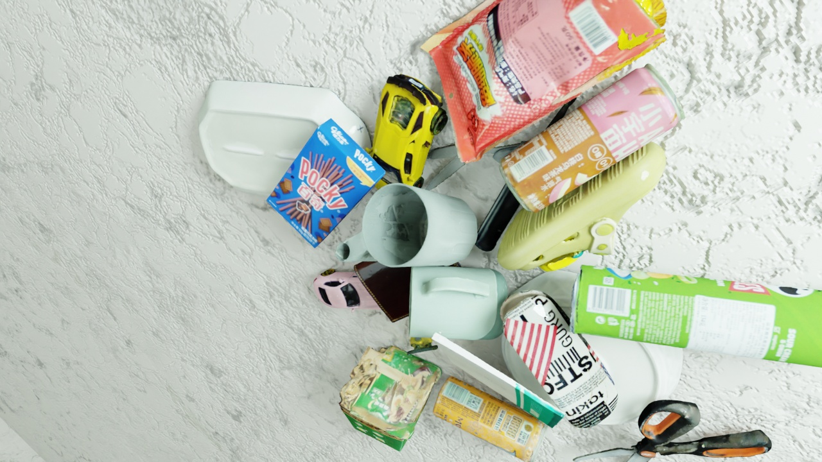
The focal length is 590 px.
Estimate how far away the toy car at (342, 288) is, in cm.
80.0
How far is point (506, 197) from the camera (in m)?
0.577
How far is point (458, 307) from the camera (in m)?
0.615
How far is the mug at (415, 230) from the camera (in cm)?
63.2
